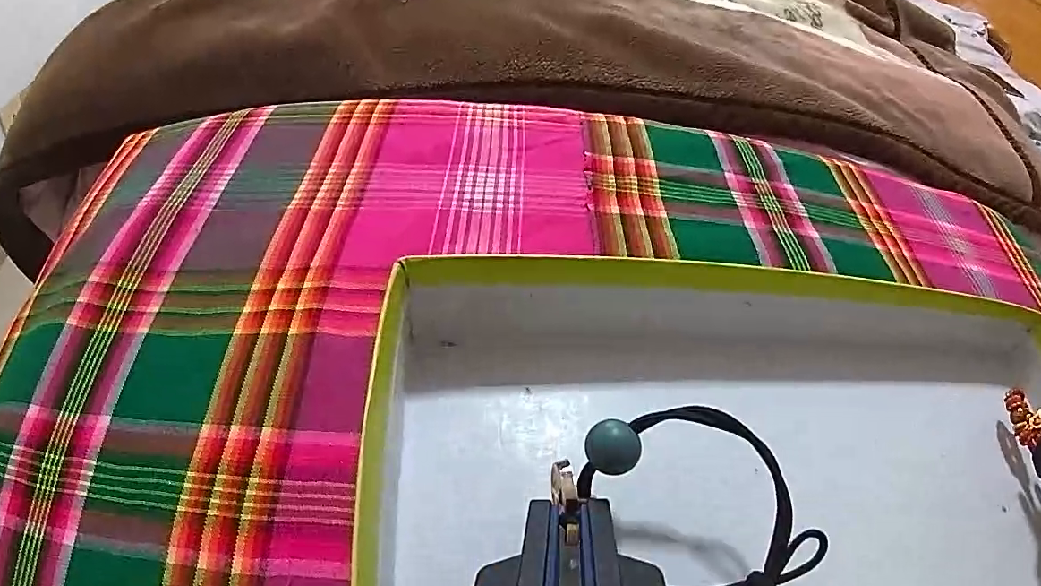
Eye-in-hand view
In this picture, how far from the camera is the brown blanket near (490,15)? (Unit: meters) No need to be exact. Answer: Roughly 0.50 meters
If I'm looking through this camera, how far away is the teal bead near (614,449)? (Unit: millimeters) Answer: Roughly 135 millimeters
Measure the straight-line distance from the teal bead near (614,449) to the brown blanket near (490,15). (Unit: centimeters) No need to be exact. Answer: Roughly 55 centimeters
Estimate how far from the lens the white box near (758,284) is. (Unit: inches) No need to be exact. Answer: Roughly 7 inches
